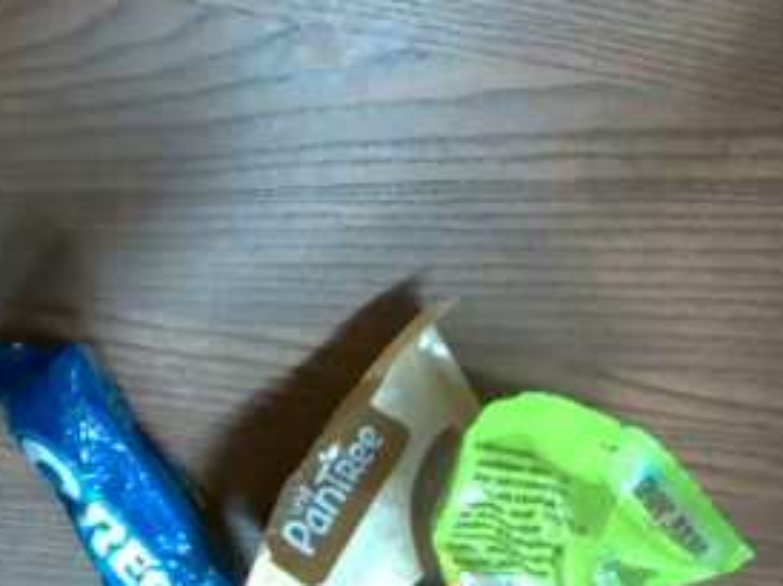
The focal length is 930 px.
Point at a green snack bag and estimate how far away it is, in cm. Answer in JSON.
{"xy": [581, 527], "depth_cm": 31.2}
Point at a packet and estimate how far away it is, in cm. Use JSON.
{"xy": [124, 490], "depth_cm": 32.7}
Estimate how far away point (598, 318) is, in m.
0.398
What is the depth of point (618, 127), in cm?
38.8
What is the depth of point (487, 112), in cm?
37.8
